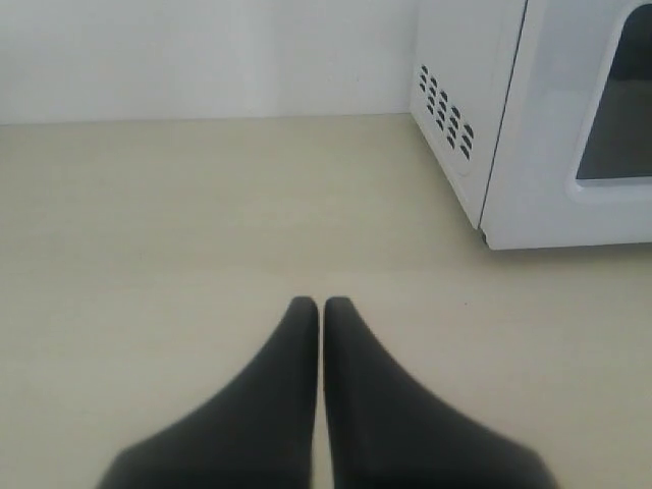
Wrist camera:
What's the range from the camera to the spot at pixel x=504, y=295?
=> Close to 386 millimeters.
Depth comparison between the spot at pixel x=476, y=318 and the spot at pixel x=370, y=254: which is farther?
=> The spot at pixel x=370, y=254, I'd say.
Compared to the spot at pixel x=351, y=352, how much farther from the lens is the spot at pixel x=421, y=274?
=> Close to 319 millimeters.
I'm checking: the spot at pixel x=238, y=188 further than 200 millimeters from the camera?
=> Yes.
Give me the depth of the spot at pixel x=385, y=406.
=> About 69 millimeters.
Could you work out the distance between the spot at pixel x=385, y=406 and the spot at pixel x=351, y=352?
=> The distance is about 19 millimeters.
